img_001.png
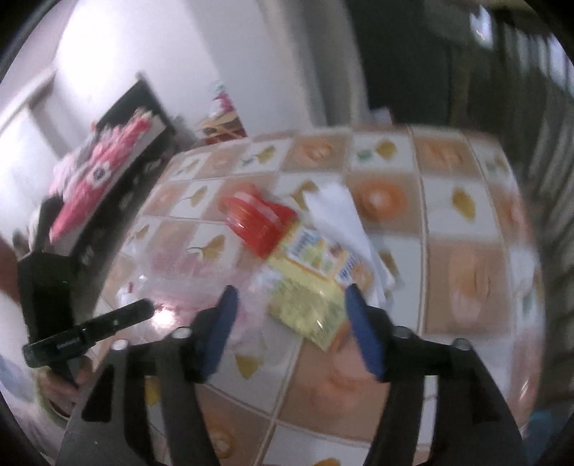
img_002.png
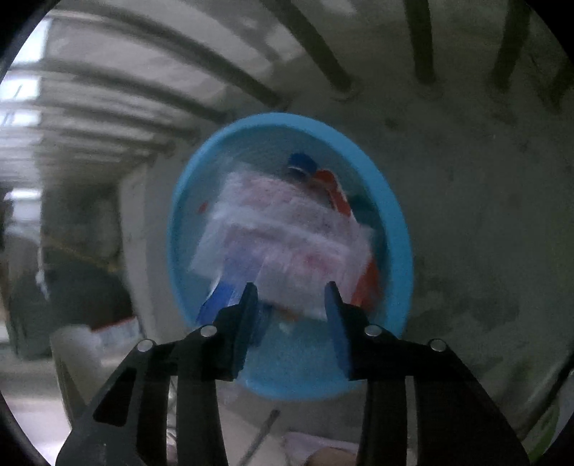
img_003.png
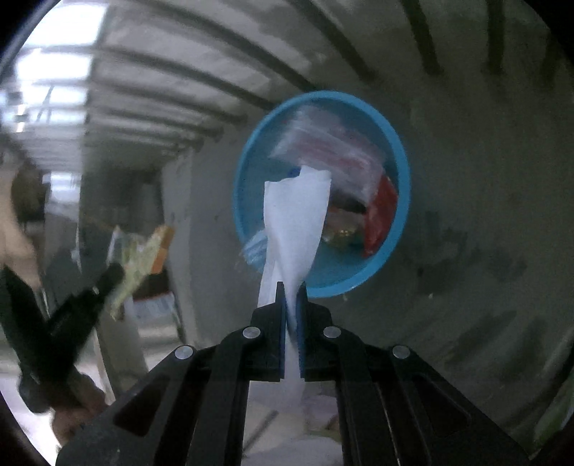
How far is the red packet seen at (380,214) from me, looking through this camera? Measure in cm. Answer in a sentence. Seen from the camera, the red packet seen at (380,214) lies at a depth of 23.9 cm.
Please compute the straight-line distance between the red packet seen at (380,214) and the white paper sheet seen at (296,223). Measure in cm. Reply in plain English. Straight-line distance, the red packet seen at (380,214) to the white paper sheet seen at (296,223): 14.7 cm.
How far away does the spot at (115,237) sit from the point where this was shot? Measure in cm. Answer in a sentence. The spot at (115,237) sits 16.0 cm from the camera.
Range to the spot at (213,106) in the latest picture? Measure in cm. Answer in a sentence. The camera is separated from the spot at (213,106) in the latest picture by 61.2 cm.
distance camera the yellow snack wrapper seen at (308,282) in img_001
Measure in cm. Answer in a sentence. Measured from the camera, the yellow snack wrapper seen at (308,282) in img_001 is 17.2 cm away.
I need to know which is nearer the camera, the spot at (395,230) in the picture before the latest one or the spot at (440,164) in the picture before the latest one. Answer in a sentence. Looking at the spot at (395,230) in the picture before the latest one and the spot at (440,164) in the picture before the latest one, what sits nearer the lens is the spot at (395,230) in the picture before the latest one.
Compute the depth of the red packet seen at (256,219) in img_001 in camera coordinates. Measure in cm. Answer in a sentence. The red packet seen at (256,219) in img_001 sits 21.3 cm from the camera.
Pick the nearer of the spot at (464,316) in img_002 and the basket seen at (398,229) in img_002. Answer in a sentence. When the spot at (464,316) in img_002 and the basket seen at (398,229) in img_002 are compared by distance to the camera, the closer is the basket seen at (398,229) in img_002.
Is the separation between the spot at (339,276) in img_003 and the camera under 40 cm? yes
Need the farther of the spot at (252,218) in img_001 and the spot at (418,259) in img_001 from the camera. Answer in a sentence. Comparing the spot at (252,218) in img_001 with the spot at (418,259) in img_001, the object at greater depth is the spot at (252,218) in img_001.
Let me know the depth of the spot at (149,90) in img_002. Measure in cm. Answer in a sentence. The camera is separated from the spot at (149,90) in img_002 by 28.7 cm.
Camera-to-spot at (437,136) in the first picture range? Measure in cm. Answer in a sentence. The spot at (437,136) in the first picture lies at roughly 24.0 cm from the camera.
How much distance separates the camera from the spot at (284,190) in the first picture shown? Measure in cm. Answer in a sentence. The range from the camera to the spot at (284,190) in the first picture shown is 26.4 cm.
